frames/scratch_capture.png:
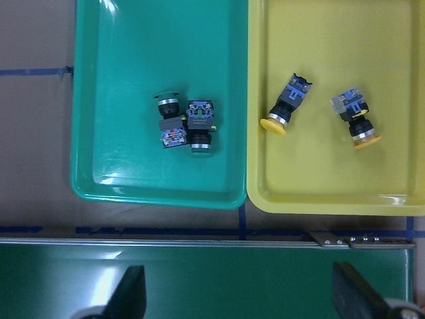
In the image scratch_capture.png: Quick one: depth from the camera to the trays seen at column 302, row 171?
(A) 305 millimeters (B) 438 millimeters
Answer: (B) 438 millimeters
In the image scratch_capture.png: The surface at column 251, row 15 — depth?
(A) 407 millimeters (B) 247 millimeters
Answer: (A) 407 millimeters
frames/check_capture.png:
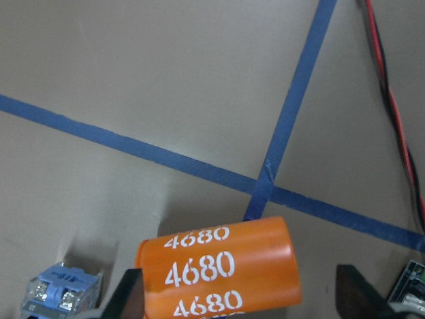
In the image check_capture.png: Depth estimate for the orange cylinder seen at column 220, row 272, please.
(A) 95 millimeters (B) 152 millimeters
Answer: (B) 152 millimeters
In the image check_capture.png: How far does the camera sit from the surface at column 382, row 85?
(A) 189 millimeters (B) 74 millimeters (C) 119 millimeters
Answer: (A) 189 millimeters
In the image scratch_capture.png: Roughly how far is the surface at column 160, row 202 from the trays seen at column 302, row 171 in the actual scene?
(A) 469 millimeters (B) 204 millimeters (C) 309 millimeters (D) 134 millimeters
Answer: (B) 204 millimeters
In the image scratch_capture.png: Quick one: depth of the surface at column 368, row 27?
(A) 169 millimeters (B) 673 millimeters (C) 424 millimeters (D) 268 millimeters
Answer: (C) 424 millimeters
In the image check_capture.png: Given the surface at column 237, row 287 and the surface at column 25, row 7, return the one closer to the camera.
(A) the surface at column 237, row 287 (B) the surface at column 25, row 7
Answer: (A) the surface at column 237, row 287
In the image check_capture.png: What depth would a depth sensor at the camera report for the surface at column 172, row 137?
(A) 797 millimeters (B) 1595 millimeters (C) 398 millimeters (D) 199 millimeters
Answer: (D) 199 millimeters
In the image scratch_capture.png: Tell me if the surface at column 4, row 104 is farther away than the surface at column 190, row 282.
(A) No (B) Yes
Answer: (B) Yes
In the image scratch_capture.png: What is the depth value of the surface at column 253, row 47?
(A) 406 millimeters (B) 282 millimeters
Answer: (A) 406 millimeters
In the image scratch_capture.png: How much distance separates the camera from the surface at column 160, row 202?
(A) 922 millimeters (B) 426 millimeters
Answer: (B) 426 millimeters
